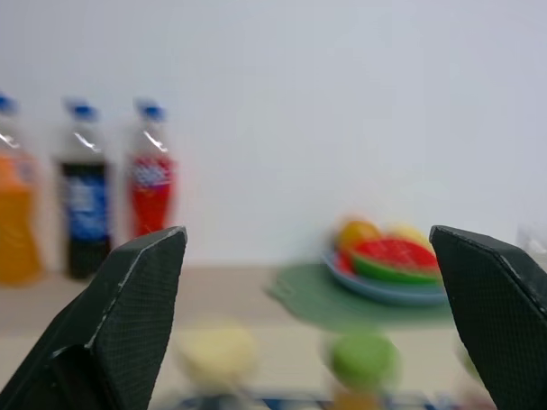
Is it the point at [171, 292] or the point at [107, 187] that's closer to the camera? Answer in a sentence.
The point at [171, 292] is in front.
Is it the point at [215, 399] or the point at [144, 356] that's closer to the camera? Answer in a sentence.
The point at [144, 356] is in front.
Is it the point at [31, 154] or the point at [505, 260] that's closer to the camera? Answer in a sentence.
The point at [505, 260] is in front.
distance camera the point at [272, 276]
Report lengths in inches. Answer in a sentence.
The camera is 21.8in from the point at [272, 276].
If you measured straight from the point at [215, 399] to the point at [272, 276] with a ruler, what would you get? Report lengths in inches. Tell me briefly.
roughly 15.4in
